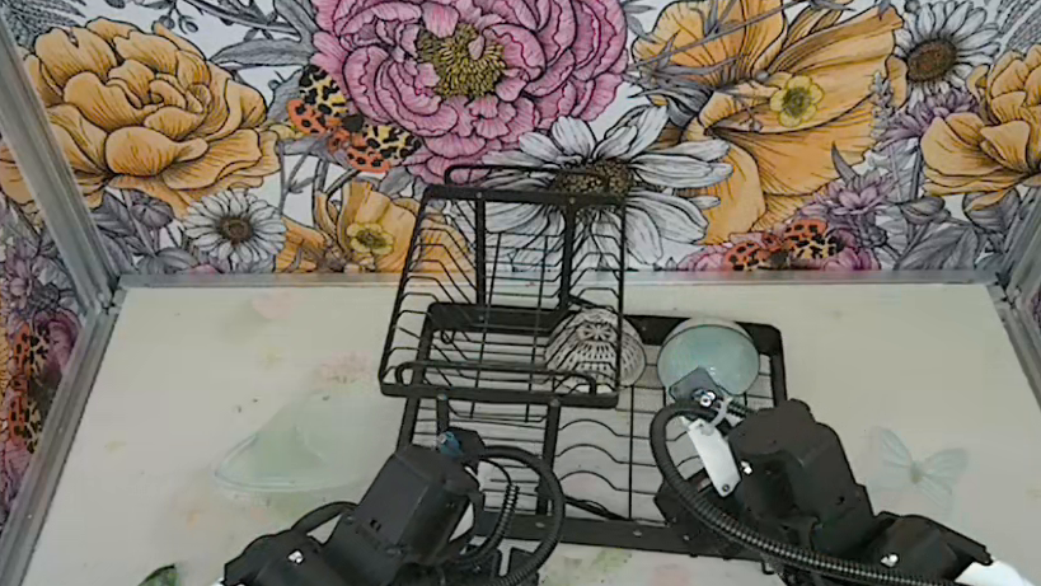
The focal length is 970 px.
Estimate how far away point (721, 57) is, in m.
1.04
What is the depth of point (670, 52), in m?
1.04
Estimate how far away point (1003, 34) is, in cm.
102.4
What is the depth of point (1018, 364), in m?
1.17
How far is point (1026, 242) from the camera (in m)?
1.22
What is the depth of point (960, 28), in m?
1.02
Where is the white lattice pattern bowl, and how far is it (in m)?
(614, 354), 0.835 m
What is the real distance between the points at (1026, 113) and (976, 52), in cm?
11.5
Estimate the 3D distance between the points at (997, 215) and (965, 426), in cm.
29.7
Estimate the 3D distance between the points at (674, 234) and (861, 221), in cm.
23.7
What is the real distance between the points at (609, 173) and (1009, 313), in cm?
55.4
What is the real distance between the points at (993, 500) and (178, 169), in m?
0.99
